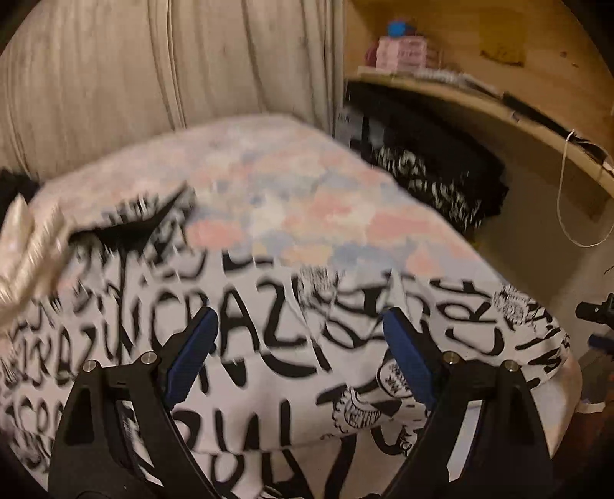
* **the bed at 292,200 distance to camera:** 50.3 cm
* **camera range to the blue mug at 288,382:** not in this picture
* **pixel 421,358 camera distance:** 7.6 cm
* **pixel 380,189 distance to camera:** 54.0 cm
